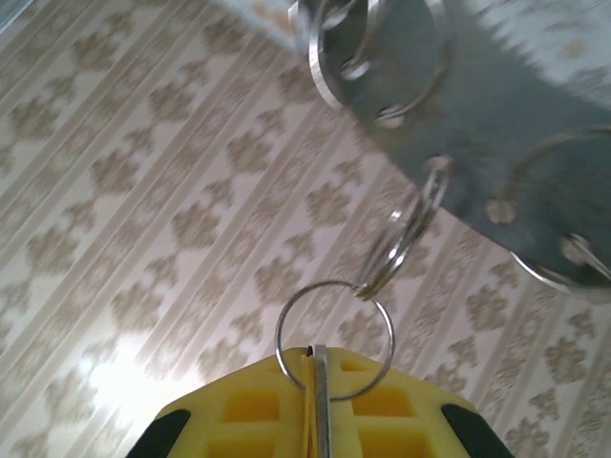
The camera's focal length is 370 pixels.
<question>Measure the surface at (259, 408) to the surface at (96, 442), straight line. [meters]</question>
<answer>Straight line: 0.540 meters.</answer>
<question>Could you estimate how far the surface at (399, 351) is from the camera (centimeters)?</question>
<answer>About 53.2 centimeters from the camera.</answer>
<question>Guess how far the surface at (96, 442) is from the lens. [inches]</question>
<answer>Close to 18.8 inches.</answer>
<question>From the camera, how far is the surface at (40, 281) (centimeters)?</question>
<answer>Roughly 50.0 centimeters.</answer>
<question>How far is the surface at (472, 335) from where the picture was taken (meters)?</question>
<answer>The depth is 0.545 meters.</answer>
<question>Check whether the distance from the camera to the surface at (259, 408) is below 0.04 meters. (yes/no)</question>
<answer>No</answer>
